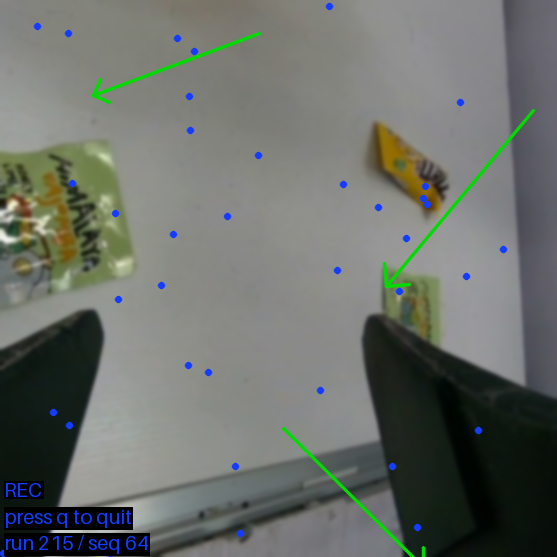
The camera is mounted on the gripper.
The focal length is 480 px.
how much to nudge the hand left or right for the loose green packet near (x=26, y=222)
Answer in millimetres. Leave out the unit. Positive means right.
-124

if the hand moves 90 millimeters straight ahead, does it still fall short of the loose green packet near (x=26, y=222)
yes

